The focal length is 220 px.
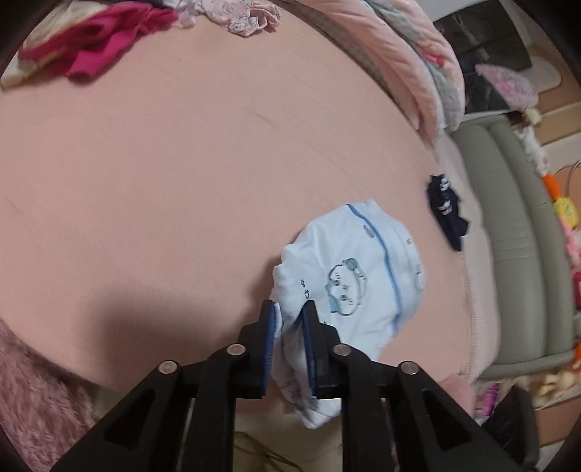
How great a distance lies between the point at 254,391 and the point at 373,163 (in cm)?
34.9

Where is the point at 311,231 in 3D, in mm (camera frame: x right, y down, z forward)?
(17, -12, 165)

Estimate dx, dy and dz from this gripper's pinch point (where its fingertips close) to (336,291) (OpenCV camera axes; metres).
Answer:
(0.035, -0.003, 0.030)

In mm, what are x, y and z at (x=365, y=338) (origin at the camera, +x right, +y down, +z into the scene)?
(62, 73, 163)

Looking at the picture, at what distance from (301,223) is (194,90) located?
172mm

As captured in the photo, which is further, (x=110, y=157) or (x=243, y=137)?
(x=243, y=137)

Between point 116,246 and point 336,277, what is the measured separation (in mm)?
154

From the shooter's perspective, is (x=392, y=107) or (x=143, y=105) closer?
(x=143, y=105)

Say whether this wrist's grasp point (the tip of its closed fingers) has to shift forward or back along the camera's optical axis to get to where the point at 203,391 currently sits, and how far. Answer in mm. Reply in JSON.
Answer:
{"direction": "back", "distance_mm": 76}

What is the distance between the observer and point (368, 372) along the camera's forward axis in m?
0.065

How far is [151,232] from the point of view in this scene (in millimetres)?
125

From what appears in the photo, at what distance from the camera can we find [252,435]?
4.76 inches

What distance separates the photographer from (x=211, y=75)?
18.2cm

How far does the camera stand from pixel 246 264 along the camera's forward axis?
0.522ft

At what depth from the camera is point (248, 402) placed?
12.9cm

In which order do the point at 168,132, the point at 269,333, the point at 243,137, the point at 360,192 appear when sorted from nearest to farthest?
the point at 269,333, the point at 168,132, the point at 243,137, the point at 360,192

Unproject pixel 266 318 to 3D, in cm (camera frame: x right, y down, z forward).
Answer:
(-1.0, 3.3, 10.0)

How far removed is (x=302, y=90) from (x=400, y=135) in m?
0.355

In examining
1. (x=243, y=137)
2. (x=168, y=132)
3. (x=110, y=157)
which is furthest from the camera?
(x=243, y=137)

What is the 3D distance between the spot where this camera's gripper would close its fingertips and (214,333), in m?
0.053

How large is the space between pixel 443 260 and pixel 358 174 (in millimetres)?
333

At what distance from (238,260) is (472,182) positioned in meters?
1.385

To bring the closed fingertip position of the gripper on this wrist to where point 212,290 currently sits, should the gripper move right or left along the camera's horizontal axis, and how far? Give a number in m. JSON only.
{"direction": "left", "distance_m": 0.050}

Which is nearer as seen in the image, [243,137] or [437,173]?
[243,137]

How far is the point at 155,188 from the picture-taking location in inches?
5.17

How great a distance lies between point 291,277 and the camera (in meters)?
0.129

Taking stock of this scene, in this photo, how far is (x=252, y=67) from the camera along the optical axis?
224mm
